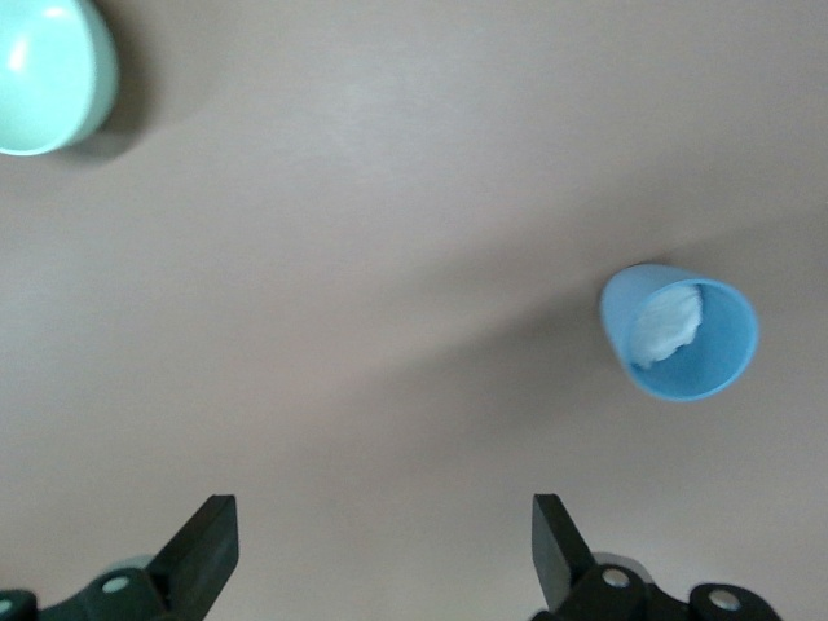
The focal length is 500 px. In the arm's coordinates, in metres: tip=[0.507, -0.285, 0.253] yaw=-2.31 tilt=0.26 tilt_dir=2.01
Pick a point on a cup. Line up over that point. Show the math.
Cup: pixel (703, 368)
Spot straight below the gripper: (435, 290)
Offset right in the picture ≈ 0.183 m
Offset up in the picture ≈ -0.031 m
Picture right, in the arm's axes = (cos(yaw), sin(yaw)) = (cos(-2.31), sin(-2.31)) = (-0.674, -0.739)
Picture up, in the arm's axes = (-sin(yaw), cos(yaw)) = (0.739, -0.674)
Move = offset right × picture right + offset up × picture up = 0.183 × (-0.674, -0.739) + (-0.031) × (0.739, -0.674) = (-0.146, -0.114) m
New position = tip + move = (0.507, -0.285) + (-0.146, -0.114) = (0.361, -0.399) m
Length of the move = √((-0.146)² + (-0.114)²) = 0.185 m
Lined up to begin with (within 0.02 m)? 0.185 ≥ 0.02, so no
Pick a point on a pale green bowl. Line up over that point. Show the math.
Pale green bowl: pixel (58, 58)
Spot straight below the gripper: (435, 290)
Offset right in the picture ≈ -0.279 m
Offset up in the picture ≈ 0.180 m
Picture right, in the arm's axes = (cos(yaw), sin(yaw)) = (cos(-2.31), sin(-2.31)) = (-0.674, -0.739)
Picture up, in the arm's axes = (-sin(yaw), cos(yaw)) = (0.739, -0.674)
Move = offset right × picture right + offset up × picture up = -0.279 × (-0.674, -0.739) + 0.180 × (0.739, -0.674) = (0.321, 0.085) m
New position = tip + move = (0.507, -0.285) + (0.321, 0.085) = (0.828, -0.200) m
Length of the move = √(0.321² + 0.085²) = 0.332 m
Lined up to begin with (within 0.02 m)? 0.332 ≥ 0.02, so no
